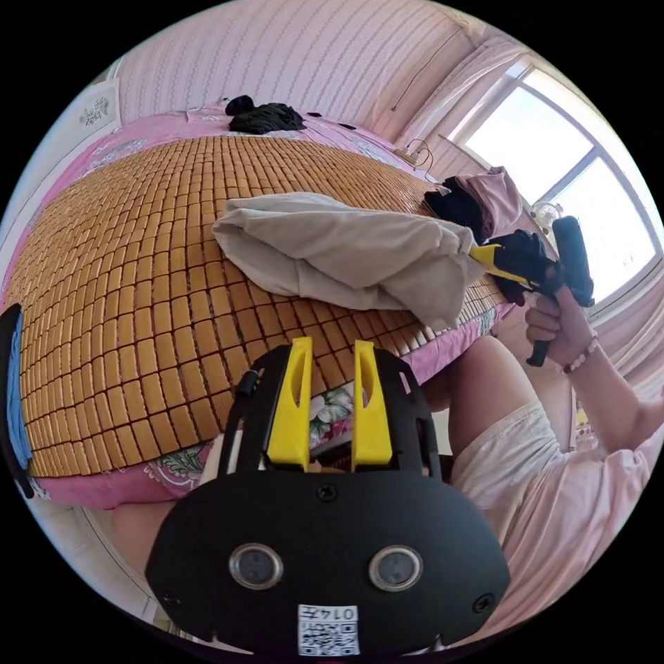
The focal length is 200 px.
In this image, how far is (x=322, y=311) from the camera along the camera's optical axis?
0.970 feet

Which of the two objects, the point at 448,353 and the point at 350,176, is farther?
the point at 350,176

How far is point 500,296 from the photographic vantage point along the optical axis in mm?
702

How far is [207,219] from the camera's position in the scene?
0.942ft

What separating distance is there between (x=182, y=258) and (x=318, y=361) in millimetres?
264

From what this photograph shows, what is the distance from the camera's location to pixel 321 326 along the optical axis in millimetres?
286

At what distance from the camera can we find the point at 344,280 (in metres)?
0.280

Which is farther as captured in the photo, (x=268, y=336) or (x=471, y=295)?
(x=471, y=295)

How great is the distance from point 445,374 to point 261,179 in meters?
0.729

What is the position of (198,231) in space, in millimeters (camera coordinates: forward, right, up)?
(271, -230, 176)

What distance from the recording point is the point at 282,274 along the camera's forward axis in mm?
273

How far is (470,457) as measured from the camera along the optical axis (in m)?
0.270

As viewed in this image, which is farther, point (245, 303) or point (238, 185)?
point (238, 185)

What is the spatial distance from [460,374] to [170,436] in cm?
60.9

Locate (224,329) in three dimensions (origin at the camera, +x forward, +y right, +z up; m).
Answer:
(0.229, -0.136, 0.004)

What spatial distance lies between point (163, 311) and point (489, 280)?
1.084 meters

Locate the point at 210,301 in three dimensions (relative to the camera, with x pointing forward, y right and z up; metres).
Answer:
(0.237, -0.165, 0.042)

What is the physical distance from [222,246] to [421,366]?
395 mm

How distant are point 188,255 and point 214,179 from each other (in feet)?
0.875

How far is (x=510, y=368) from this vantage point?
361 millimetres

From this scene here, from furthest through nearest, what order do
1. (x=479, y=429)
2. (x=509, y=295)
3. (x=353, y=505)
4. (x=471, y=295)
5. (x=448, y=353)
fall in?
(x=509, y=295) > (x=471, y=295) > (x=448, y=353) > (x=479, y=429) > (x=353, y=505)

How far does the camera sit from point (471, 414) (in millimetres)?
356

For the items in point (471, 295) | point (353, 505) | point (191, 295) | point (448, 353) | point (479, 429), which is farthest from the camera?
point (471, 295)
